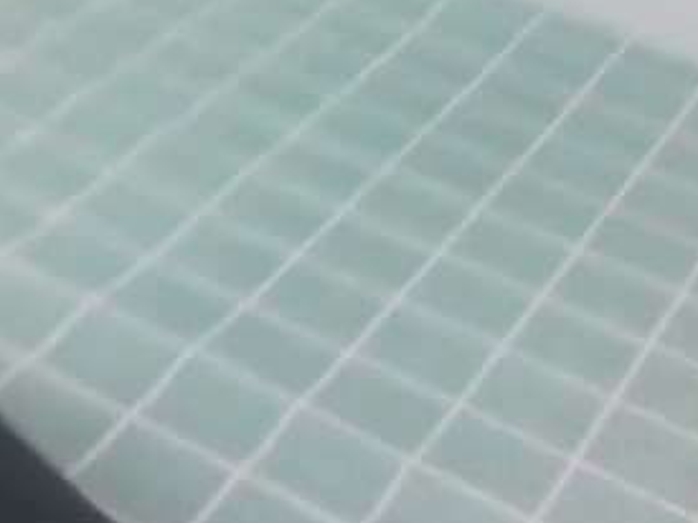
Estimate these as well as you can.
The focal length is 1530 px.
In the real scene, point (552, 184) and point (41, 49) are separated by 25.8 centimetres, point to point.
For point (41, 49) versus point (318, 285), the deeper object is point (41, 49).
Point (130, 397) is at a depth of 57.7 centimetres.
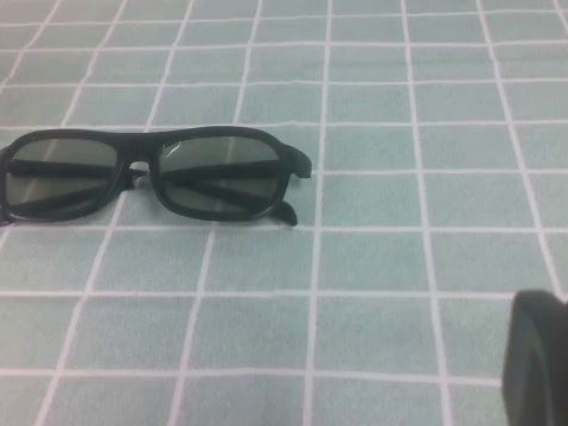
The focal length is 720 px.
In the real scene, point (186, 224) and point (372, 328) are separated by 10.4 centimetres, point to point.
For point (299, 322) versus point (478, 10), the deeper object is point (478, 10).
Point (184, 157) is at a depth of 36.6 centimetres.
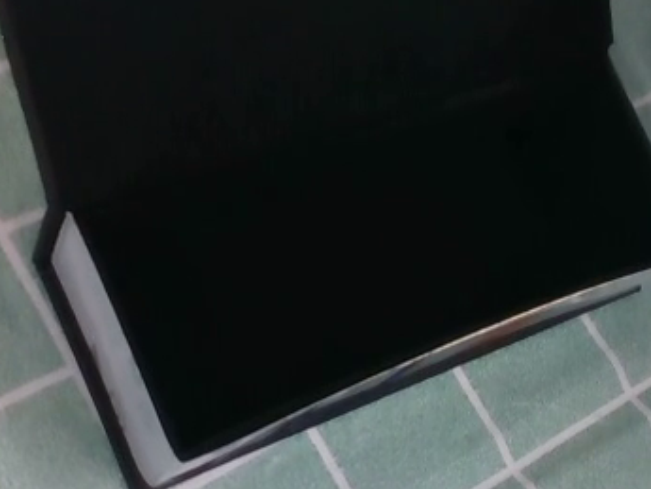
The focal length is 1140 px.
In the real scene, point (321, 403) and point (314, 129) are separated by 6.5 centimetres, point to point.
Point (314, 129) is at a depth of 27.3 centimetres.
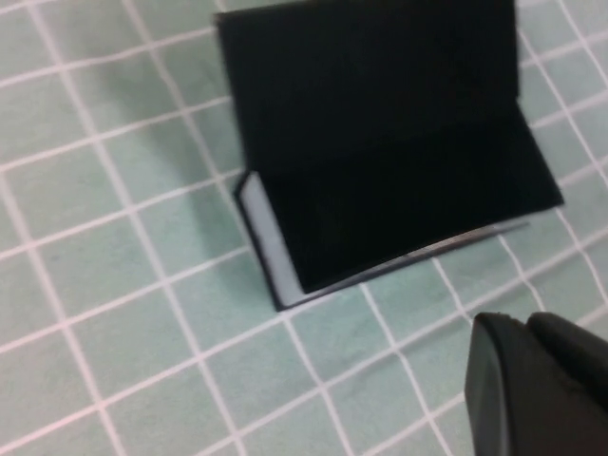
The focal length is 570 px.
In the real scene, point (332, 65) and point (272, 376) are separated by 14.7 centimetres, point to point.
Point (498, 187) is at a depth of 29.3 centimetres.
